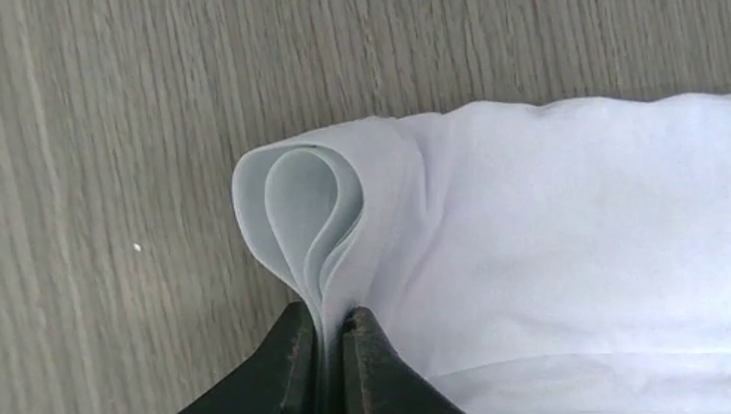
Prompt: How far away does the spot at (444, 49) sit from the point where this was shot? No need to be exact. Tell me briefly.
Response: Roughly 177 millimetres from the viewpoint.

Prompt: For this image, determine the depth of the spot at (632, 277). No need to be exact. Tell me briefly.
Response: It's 168 millimetres away.

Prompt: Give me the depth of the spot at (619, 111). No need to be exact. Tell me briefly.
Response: 171 millimetres or so.

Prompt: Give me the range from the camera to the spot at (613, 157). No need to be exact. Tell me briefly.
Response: About 169 millimetres from the camera.

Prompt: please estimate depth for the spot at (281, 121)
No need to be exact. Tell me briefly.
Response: The camera is 169 millimetres from the spot at (281, 121).

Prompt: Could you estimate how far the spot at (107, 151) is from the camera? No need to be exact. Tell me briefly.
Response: It's roughly 162 millimetres from the lens.

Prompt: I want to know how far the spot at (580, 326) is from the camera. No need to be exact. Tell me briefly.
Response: Roughly 166 millimetres.

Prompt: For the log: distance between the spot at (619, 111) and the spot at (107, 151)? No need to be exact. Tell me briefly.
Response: I get 133 millimetres.

